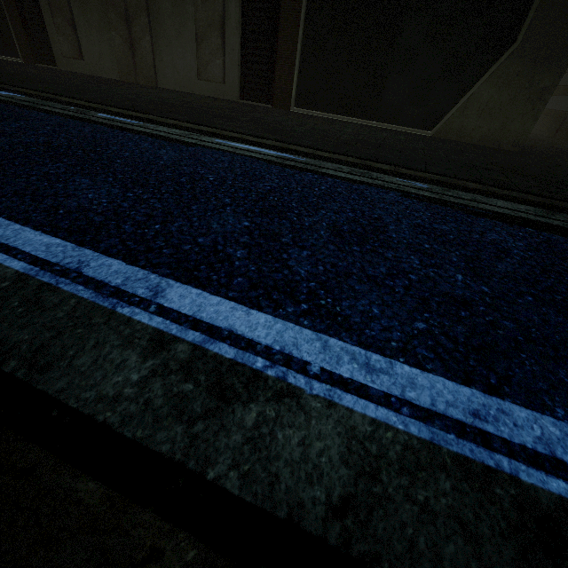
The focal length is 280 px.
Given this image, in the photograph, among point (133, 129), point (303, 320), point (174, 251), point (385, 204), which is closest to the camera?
point (303, 320)

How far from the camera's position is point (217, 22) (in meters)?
8.14

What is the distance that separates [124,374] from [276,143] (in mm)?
4468

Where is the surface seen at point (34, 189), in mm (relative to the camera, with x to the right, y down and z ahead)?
(-1945, -736, 2211)

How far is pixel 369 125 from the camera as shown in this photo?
26.4 feet

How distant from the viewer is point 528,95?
21.9 ft

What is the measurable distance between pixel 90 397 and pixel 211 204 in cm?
175

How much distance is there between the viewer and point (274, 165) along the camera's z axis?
3613 millimetres

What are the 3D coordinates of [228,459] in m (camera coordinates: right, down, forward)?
(-0.17, 0.55, 0.89)

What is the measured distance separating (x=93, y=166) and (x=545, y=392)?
3.74 metres

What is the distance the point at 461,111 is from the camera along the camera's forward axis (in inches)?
286

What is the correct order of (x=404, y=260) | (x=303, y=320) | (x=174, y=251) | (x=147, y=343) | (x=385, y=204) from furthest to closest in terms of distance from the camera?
(x=385, y=204) > (x=404, y=260) > (x=174, y=251) > (x=303, y=320) > (x=147, y=343)

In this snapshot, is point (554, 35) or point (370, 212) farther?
point (554, 35)

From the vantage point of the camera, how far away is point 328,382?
1123 mm

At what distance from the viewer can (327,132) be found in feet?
19.8

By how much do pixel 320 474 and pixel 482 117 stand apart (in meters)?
9.32

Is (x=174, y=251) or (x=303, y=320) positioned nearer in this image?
(x=303, y=320)

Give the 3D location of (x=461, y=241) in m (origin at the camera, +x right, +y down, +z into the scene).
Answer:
(1.49, -0.35, 2.38)

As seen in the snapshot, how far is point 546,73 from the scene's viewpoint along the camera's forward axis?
21.0ft

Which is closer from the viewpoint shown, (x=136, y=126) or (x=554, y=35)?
(x=136, y=126)

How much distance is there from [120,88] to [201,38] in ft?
9.33

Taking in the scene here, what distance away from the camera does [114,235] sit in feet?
5.93

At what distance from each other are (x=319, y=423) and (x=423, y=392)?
46 centimetres
